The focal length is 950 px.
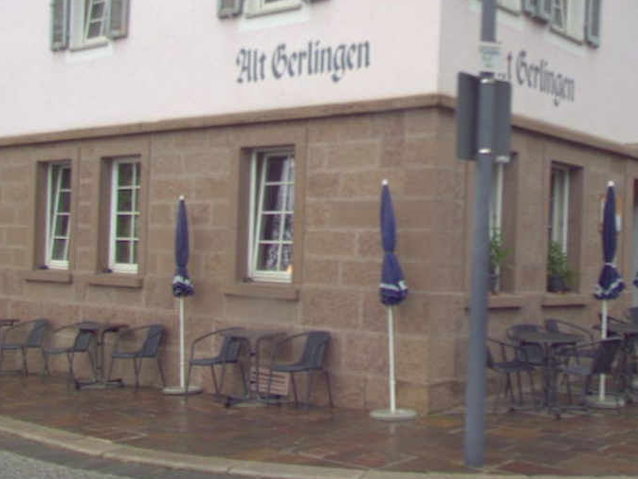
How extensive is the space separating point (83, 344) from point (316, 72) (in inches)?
185

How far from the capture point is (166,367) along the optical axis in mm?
11119

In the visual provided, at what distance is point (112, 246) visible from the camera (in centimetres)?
1228

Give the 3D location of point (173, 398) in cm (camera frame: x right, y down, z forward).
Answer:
(-163, 174, 1067)

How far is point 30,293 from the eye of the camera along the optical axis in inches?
516

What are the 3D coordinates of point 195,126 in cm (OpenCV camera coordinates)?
(-140, -126, 1092)

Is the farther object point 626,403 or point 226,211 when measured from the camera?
point 226,211

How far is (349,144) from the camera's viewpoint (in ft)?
31.0

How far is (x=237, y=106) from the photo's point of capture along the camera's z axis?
418 inches

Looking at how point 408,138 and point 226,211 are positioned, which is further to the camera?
point 226,211

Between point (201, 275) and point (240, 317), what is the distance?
2.63 feet

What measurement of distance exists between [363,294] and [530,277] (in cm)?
203

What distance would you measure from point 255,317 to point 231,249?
2.66 feet

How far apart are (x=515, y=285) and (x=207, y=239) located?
3.49 m

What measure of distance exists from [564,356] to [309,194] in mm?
2995

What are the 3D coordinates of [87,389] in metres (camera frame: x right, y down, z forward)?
(-2.70, 1.70, 11.17)

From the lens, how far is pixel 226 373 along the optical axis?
32.5 ft

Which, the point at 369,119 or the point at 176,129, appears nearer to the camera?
the point at 369,119

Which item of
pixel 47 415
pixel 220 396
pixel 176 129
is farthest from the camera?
pixel 47 415

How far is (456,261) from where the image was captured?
8991 mm

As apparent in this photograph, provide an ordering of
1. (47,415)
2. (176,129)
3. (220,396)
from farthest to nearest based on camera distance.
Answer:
1. (47,415)
2. (176,129)
3. (220,396)

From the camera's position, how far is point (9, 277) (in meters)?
13.5

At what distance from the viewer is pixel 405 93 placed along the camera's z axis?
914 centimetres
